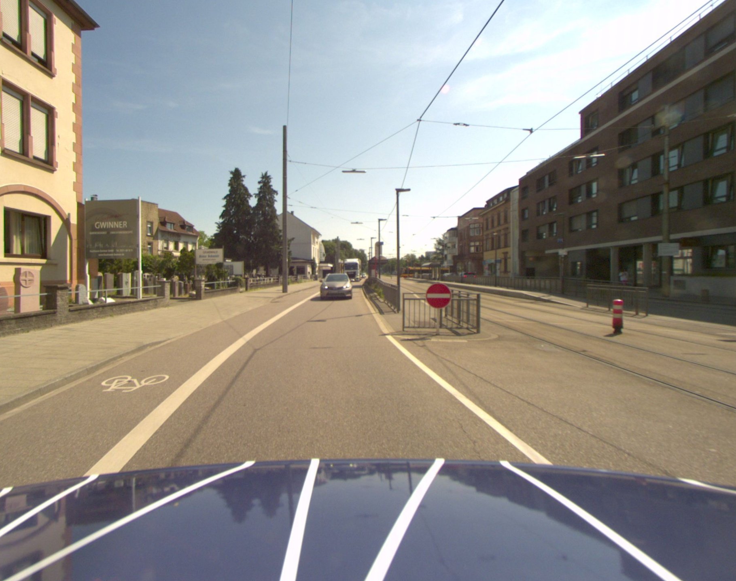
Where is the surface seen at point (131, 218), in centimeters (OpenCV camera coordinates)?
(-882, -264, 1239)

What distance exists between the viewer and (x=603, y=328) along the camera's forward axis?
11.8 metres

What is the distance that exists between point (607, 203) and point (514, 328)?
3044cm

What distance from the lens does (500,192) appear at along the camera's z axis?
62274 millimetres

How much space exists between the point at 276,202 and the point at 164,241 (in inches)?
767

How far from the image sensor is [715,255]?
86.1 ft

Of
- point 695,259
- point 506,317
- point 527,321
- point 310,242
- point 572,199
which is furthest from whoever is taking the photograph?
point 310,242

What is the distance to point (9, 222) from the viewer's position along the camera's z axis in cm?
1021

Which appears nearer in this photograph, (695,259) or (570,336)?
(570,336)

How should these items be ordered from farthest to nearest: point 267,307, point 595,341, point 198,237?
point 198,237, point 267,307, point 595,341

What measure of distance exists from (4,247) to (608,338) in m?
17.1

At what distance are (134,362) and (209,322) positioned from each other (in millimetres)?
5555

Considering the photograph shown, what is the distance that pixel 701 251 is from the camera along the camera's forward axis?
26670 mm

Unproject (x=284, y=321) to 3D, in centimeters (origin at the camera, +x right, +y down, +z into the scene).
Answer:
(-294, 103, 1220)

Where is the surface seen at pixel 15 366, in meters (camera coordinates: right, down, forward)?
(-6.05, 1.32, 5.52)

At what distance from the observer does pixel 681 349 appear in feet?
29.4

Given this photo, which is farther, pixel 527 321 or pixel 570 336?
pixel 527 321

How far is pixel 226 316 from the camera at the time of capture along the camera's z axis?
44.1ft

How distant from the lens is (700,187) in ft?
86.9

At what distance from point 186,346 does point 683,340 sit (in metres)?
11.8

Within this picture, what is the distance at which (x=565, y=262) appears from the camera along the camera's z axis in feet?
159

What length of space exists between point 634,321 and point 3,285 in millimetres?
18225

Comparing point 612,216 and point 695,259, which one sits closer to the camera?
point 695,259
